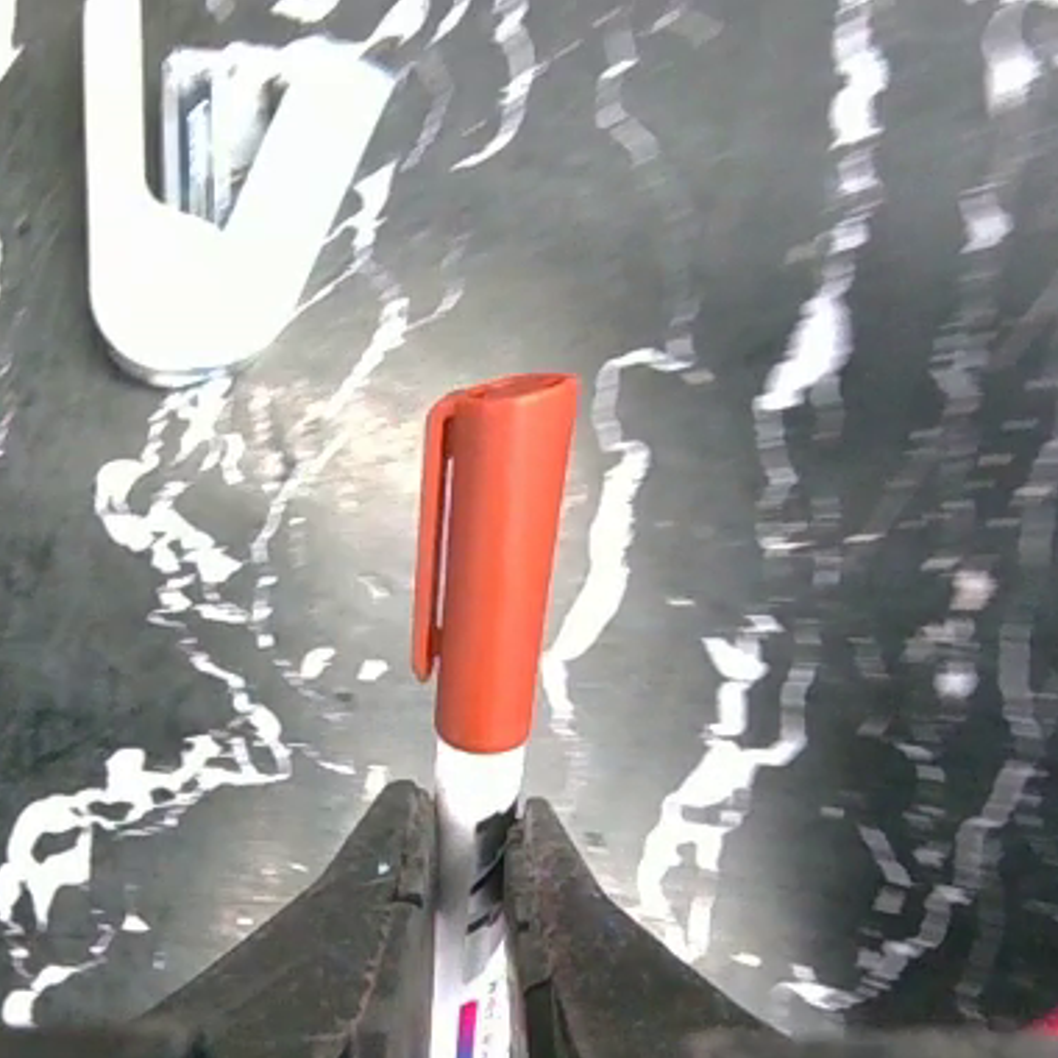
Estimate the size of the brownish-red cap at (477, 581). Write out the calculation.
Actual span: about 4.1 cm
Endpoints: (454, 744), (507, 378)
Span in pixels = sqrt((507 - 454)^2 + (744 - 378)^2) = 370 px
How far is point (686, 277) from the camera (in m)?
0.257
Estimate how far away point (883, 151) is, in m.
0.265
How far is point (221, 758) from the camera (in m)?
0.245
